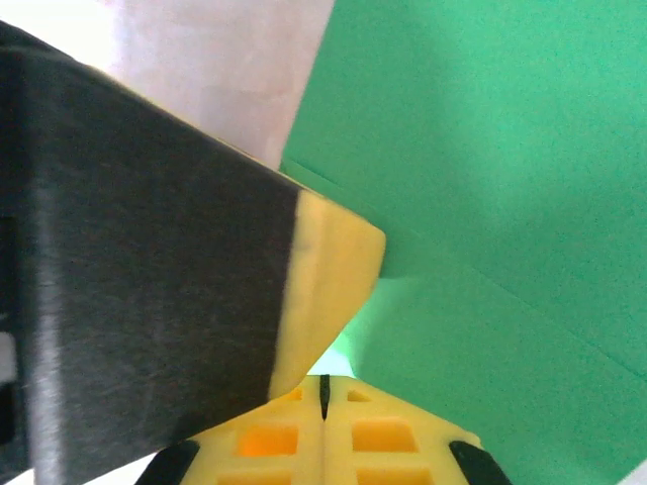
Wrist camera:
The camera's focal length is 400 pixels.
Could you estimate how far the spot at (x=471, y=382) is from the camera? I need it in meters. Round it. Digits only. -> 0.09
Estimate the camera's range to the spot at (x=162, y=336). I need it in meters. Round it. Digits only. -> 0.05
From the camera, how far is the spot at (x=634, y=191)? I need it in meters. Round it. Digits only. -> 0.07
How far from the camera would you say the spot at (x=479, y=85) is? I need it in meters. Round it. Digits only. -> 0.08
